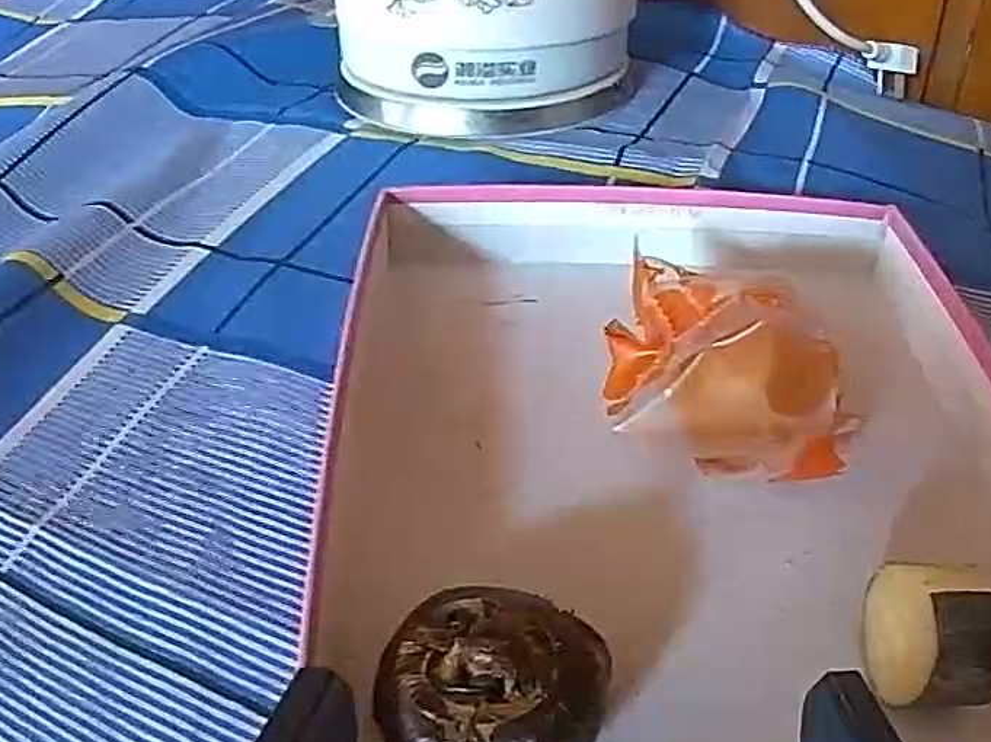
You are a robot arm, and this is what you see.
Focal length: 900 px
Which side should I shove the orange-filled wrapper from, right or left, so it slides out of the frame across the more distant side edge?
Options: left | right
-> right
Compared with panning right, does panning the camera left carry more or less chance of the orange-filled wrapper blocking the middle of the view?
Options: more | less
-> less
